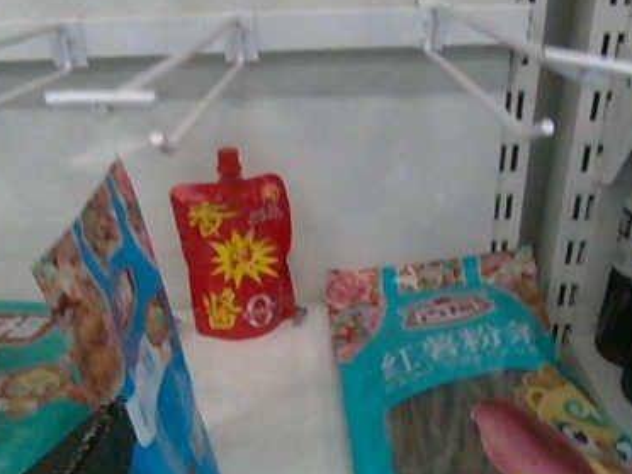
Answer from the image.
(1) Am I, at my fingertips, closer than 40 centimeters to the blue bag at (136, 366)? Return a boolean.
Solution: true
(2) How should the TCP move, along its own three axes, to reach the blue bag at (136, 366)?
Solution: left by 11.7 centimeters, then down by 15.4 centimeters, then forward by 21.5 centimeters
